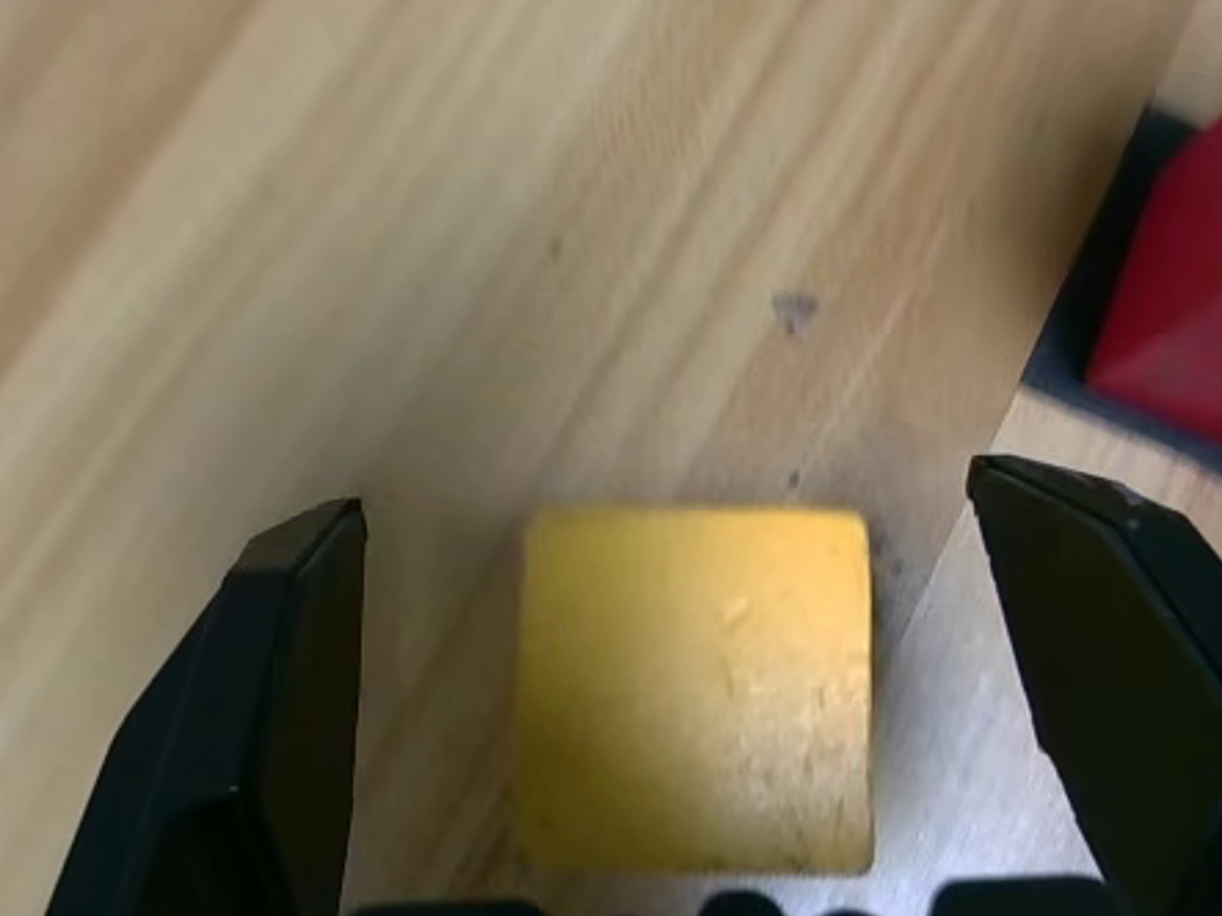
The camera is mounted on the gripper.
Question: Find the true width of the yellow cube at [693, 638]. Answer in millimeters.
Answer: 39 millimeters

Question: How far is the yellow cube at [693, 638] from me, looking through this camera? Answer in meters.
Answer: 0.121 meters

